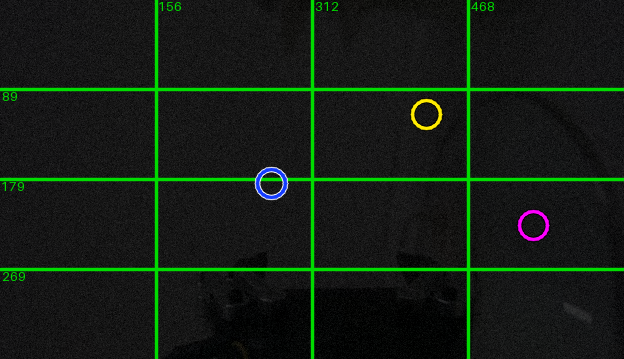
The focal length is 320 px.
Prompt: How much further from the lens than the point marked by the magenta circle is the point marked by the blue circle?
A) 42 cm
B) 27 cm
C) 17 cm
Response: A) 42 cm

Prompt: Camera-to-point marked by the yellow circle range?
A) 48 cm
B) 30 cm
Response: A) 48 cm

